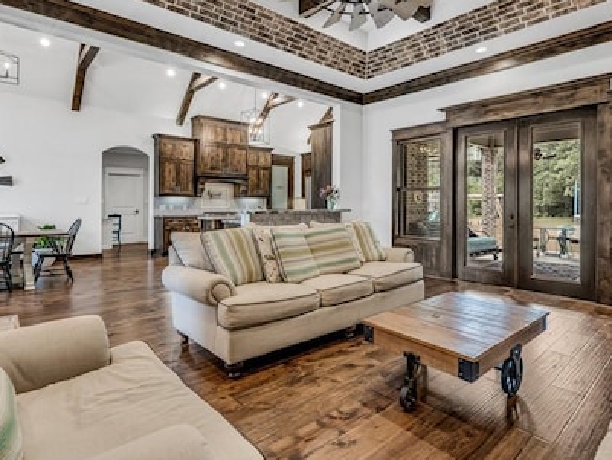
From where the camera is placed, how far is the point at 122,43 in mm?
4037

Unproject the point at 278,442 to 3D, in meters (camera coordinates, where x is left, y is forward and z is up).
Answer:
(0.12, 1.95, -1.00)

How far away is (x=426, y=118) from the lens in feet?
18.2

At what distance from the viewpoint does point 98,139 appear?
823 centimetres

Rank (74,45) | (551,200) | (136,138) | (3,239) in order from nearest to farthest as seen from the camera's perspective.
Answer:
1. (551,200)
2. (3,239)
3. (74,45)
4. (136,138)

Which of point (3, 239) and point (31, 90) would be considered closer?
point (3, 239)

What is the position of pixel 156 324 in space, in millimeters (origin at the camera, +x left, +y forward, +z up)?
(1354, 3764, -848)

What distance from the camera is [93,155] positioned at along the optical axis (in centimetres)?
820

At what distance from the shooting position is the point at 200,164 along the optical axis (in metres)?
9.18

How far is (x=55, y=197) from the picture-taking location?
25.7 ft

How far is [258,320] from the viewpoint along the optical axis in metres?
2.62

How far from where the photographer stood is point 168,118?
9.01 metres

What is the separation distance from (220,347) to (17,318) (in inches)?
92.4

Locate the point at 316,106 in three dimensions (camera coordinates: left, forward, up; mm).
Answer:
(-305, 9602, 3173)

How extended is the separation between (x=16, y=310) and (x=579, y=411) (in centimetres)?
502

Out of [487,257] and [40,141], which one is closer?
[487,257]

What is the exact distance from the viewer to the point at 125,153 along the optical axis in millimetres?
9658

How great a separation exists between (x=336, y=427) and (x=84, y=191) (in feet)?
25.6

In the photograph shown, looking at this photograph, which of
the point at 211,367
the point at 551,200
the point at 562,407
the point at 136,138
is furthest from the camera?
the point at 136,138

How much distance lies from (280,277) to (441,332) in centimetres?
146

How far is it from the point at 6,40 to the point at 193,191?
4.18 meters

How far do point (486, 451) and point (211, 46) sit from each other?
4.61 metres
